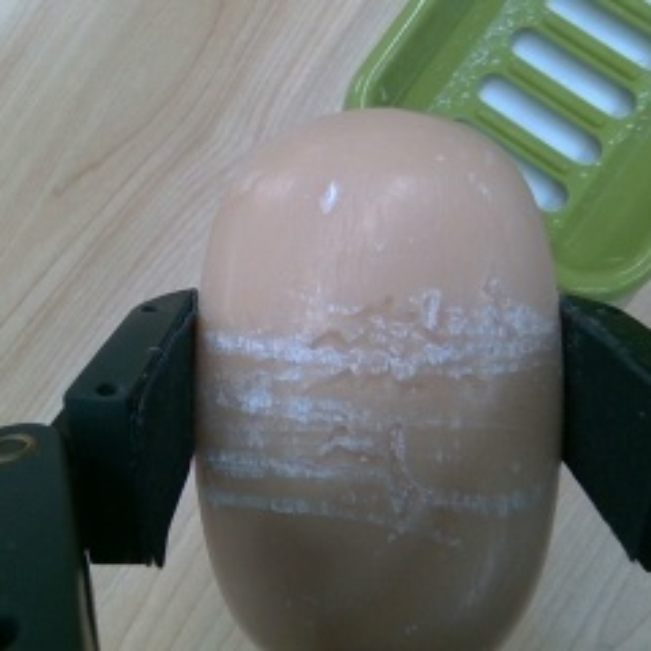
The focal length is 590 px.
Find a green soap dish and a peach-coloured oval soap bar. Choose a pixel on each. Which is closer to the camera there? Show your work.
Green soap dish: pixel (622, 88), depth ~ 17.8 cm
Peach-coloured oval soap bar: pixel (381, 386), depth ~ 7.4 cm
Comparison: 7.4 < 17.8
Closer to the camera: peach-coloured oval soap bar
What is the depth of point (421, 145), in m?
0.082
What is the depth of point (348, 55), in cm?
19.4
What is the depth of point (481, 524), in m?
0.075
